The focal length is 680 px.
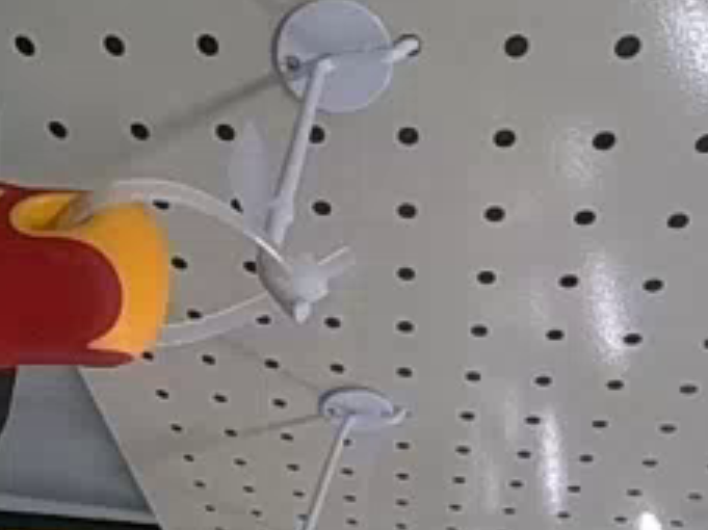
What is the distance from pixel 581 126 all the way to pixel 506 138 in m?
0.021

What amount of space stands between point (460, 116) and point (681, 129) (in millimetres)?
63

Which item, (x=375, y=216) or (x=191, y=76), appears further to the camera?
(x=375, y=216)

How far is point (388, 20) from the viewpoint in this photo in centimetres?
18.7

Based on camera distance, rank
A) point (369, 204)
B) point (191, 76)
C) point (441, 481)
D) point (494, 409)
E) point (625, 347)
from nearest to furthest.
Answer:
1. point (191, 76)
2. point (369, 204)
3. point (625, 347)
4. point (494, 409)
5. point (441, 481)

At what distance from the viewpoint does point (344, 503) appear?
37.7cm

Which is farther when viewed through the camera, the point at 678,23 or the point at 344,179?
the point at 344,179

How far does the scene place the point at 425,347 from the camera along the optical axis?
0.277 m

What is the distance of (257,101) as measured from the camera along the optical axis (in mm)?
208

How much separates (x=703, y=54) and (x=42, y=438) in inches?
16.64

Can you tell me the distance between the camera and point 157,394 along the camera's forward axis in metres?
0.324

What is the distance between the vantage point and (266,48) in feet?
0.643

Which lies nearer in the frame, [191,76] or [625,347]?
[191,76]

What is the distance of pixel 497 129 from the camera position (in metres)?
0.205

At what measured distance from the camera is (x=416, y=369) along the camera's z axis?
28.7 centimetres

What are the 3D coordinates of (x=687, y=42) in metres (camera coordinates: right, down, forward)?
(0.087, -0.058, 0.182)

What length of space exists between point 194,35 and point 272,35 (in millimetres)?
23

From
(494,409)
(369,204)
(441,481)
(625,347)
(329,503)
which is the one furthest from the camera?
(329,503)

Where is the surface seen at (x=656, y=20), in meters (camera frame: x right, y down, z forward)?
(0.078, -0.063, 0.179)

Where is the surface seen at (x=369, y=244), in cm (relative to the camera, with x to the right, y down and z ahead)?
(0.5, -0.7, 24.2)

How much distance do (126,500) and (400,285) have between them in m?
0.334

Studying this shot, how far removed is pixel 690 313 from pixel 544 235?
6.7 cm

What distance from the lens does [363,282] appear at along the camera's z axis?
0.839ft
